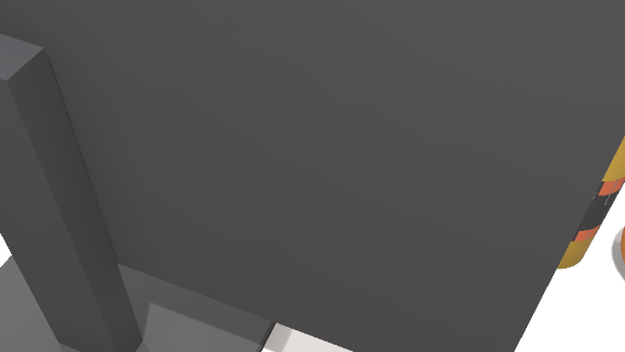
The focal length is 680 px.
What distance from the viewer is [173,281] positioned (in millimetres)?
432

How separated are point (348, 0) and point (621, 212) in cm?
48.6

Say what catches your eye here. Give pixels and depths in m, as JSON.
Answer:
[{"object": "monitor", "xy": [248, 109], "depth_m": 0.291}]

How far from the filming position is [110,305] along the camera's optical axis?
1.478 ft

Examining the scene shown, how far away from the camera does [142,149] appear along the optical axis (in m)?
0.343

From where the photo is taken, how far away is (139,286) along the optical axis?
0.547 m

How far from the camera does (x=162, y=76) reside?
0.298 m

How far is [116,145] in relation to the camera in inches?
13.77

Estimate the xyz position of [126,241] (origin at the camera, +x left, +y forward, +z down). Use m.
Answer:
(0.111, 0.418, 0.039)

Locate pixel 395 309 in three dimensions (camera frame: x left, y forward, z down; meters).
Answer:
(-0.044, 0.354, 0.070)

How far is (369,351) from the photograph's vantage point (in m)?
0.397

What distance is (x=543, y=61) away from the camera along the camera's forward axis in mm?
216
